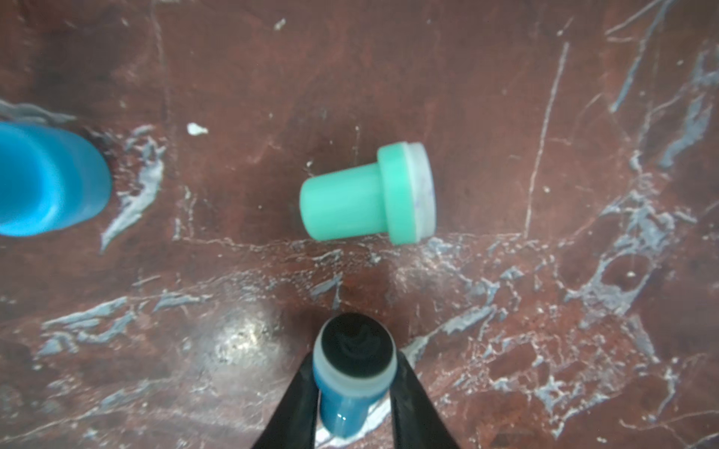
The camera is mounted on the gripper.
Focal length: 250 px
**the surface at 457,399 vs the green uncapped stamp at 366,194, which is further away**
surface at 457,399

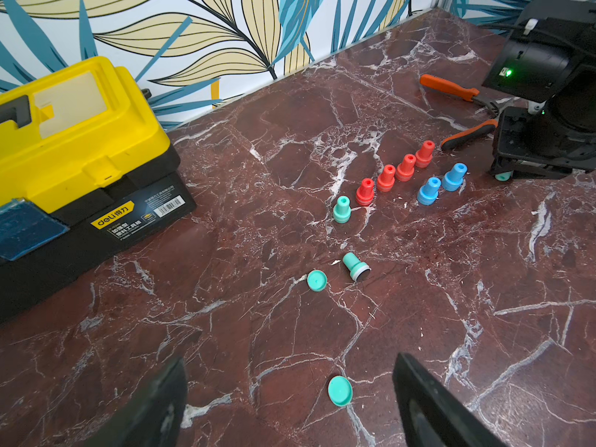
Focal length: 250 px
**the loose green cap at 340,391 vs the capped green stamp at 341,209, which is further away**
capped green stamp

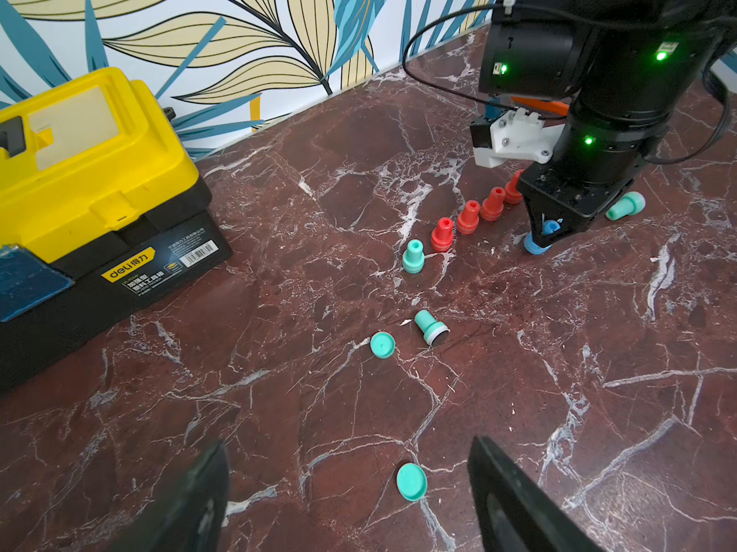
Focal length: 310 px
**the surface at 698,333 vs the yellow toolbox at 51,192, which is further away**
surface at 698,333

